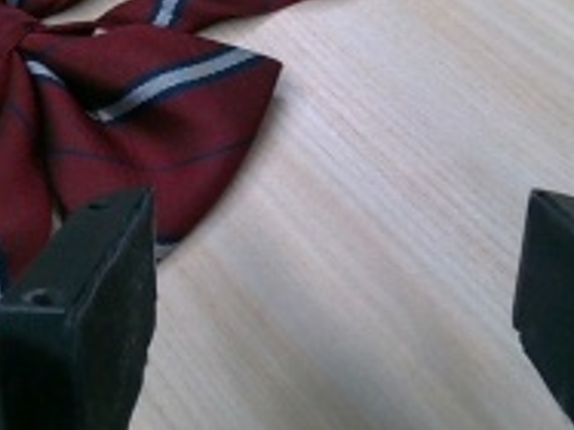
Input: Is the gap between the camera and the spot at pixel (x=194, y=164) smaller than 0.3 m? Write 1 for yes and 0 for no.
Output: 1
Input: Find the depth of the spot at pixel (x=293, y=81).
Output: around 0.158 m
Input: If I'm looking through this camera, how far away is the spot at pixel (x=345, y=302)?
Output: around 0.137 m
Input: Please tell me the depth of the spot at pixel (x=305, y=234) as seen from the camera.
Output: around 0.143 m
